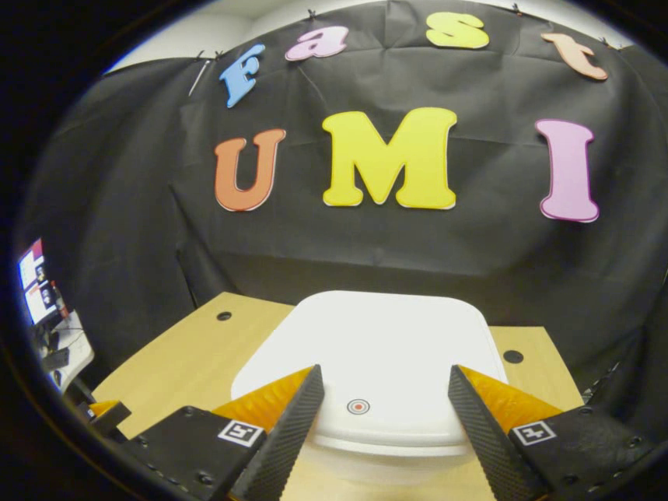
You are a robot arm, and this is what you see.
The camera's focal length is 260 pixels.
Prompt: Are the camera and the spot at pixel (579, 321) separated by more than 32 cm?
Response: Yes.

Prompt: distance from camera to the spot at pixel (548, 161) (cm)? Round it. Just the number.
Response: 38

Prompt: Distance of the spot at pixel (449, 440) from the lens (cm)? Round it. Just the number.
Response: 8

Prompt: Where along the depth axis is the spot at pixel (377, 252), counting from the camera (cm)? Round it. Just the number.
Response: 65

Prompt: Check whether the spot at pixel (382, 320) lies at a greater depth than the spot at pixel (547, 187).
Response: No.

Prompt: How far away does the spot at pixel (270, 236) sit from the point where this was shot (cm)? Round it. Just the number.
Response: 77

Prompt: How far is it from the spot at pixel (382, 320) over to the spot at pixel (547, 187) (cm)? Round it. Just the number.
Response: 53

